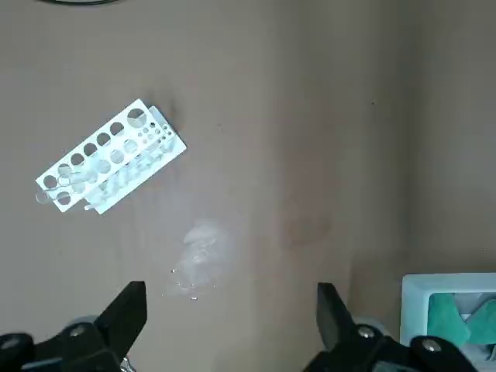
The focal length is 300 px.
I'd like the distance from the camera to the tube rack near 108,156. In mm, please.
488
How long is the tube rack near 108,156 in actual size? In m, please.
0.239
